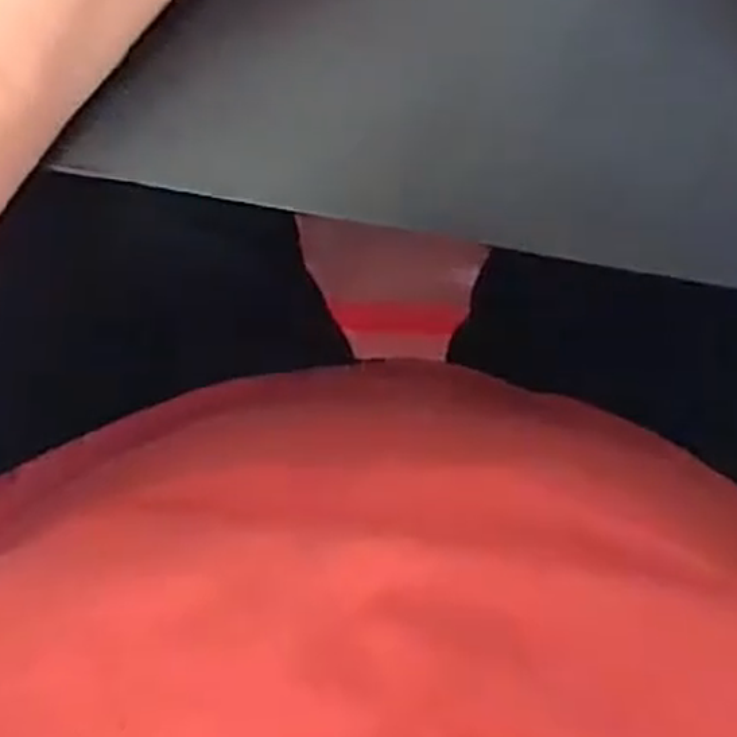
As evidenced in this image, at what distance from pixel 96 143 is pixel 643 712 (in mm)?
193

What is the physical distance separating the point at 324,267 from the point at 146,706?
627 millimetres

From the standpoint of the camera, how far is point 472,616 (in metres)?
0.25

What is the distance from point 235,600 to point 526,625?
0.217 ft

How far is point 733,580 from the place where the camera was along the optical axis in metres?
0.28

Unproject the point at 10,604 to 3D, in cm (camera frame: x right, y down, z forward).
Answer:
(-7.7, 4.9, 24.0)

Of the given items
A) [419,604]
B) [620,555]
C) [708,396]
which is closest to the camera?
[419,604]

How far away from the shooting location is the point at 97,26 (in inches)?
8.80

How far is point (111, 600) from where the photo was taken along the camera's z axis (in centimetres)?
24.0

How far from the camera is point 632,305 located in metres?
0.46

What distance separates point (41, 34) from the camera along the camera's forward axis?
0.698 ft

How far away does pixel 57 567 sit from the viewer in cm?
25.4

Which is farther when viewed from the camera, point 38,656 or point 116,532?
point 116,532

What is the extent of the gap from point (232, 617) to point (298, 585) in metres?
0.02

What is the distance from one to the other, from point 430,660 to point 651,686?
0.165ft

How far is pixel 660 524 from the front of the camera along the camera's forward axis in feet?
0.97

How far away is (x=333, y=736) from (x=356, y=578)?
0.130 ft

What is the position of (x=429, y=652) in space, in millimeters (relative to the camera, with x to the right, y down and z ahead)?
(14, 60, 239)

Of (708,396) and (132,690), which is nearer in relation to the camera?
(132,690)

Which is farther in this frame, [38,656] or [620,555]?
[620,555]

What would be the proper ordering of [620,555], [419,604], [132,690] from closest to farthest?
[132,690] → [419,604] → [620,555]

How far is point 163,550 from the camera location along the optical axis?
259 mm

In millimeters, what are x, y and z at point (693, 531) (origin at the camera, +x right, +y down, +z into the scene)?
(93, 45, 299)
